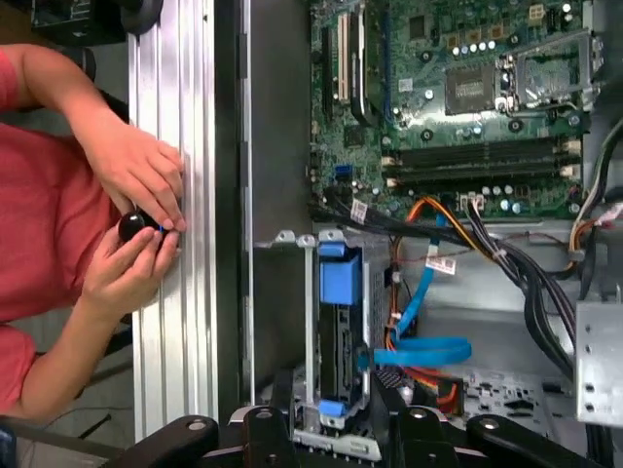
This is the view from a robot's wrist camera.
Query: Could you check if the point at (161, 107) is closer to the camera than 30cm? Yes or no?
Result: no
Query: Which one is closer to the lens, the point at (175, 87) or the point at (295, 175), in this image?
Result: the point at (295, 175)
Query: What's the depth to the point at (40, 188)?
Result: about 64.7cm
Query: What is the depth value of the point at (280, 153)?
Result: about 33.7cm
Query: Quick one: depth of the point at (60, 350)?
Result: about 55.8cm
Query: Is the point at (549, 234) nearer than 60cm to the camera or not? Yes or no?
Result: yes
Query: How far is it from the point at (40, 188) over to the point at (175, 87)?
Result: about 32.6cm
